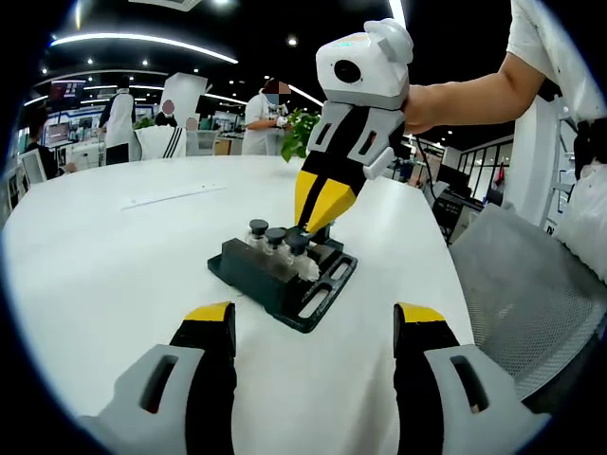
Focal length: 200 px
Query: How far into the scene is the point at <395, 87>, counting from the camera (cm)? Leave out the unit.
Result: 12
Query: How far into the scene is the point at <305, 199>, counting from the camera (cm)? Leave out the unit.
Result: 17
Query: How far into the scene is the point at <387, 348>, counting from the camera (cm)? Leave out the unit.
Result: 15
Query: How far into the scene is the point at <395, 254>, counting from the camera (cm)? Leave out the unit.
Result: 33
